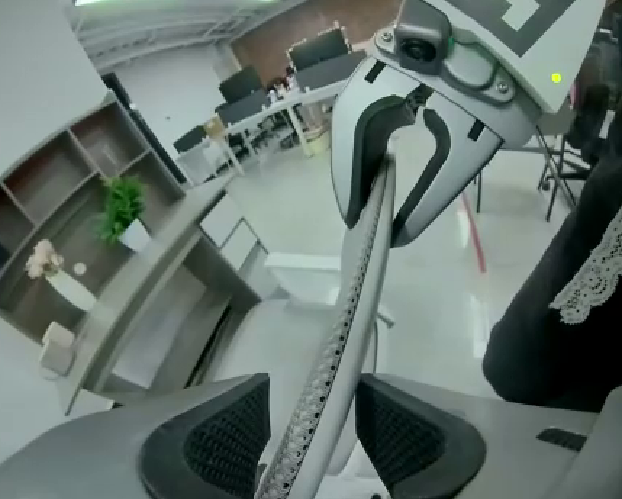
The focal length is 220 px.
Is the backrest at (360, 277) less than 0.7 feet away from where the picture was taken? Reply YES or NO. YES
Estimate, in the real 3D scene, the distance from the spot at pixel (121, 285) to the backrest at (360, 277). A rough figure will do. Reply in plain English. Straight-line distance, the spot at pixel (121, 285) to the backrest at (360, 277): 3 feet.
Is the spot at pixel (274, 92) more than 3.8 feet from where the picture was taken? Reply YES or NO. YES
How far off is the spot at pixel (180, 150) from the spot at pixel (335, 71)? A rough figure will do. Reply in plain English. distance from the spot at pixel (335, 71) to the spot at pixel (180, 150) is roughly 10 feet
Need depth of the spot at pixel (335, 71) from the camera. A rough figure will do. Reply in plain English. The spot at pixel (335, 71) appears at a camera distance of 6 feet.
